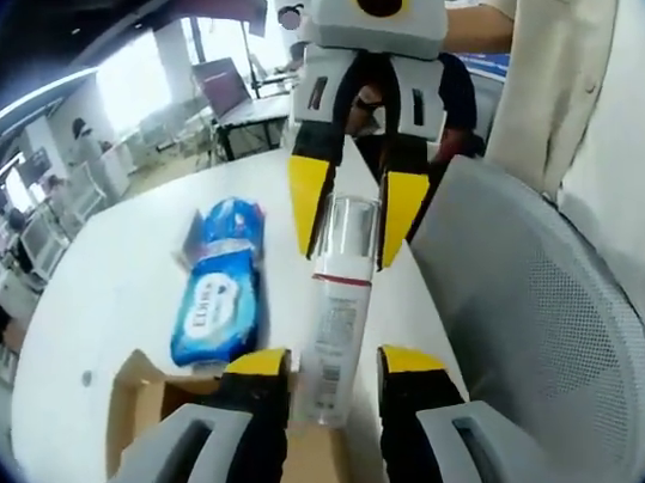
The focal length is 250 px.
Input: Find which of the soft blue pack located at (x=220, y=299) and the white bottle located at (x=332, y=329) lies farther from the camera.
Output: the soft blue pack
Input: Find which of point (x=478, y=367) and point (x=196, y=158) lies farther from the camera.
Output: point (x=196, y=158)
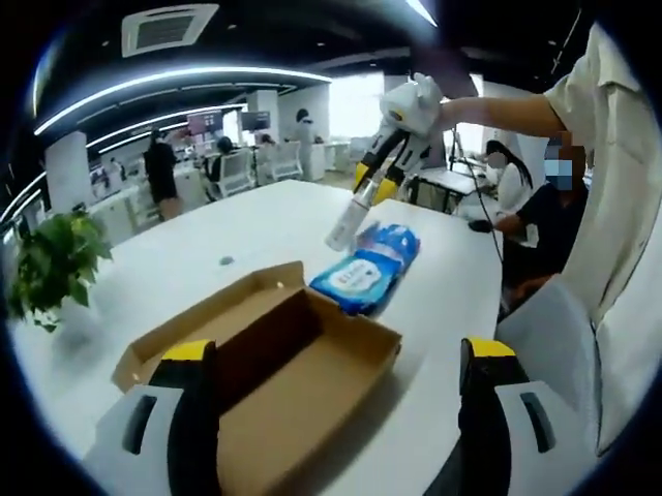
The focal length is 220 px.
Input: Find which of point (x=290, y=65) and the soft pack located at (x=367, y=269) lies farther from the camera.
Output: point (x=290, y=65)
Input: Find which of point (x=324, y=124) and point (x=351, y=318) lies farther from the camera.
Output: point (x=324, y=124)
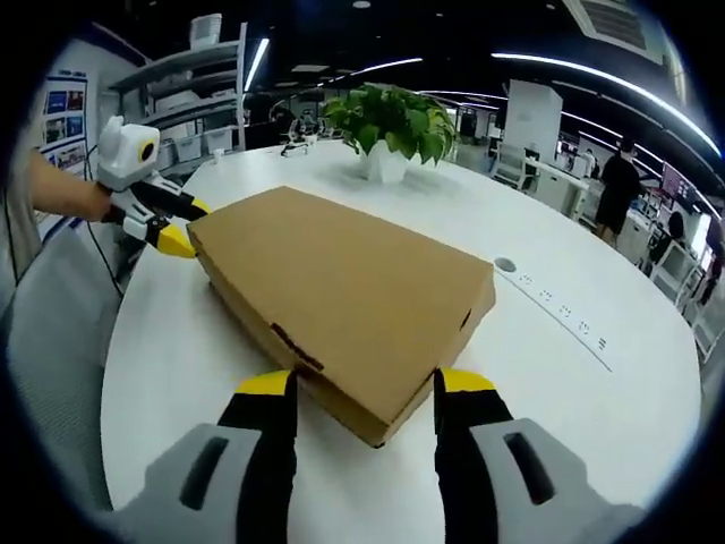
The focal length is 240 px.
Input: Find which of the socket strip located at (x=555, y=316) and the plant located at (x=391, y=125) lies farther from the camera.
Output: the plant
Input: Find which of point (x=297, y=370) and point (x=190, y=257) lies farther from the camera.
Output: point (x=190, y=257)
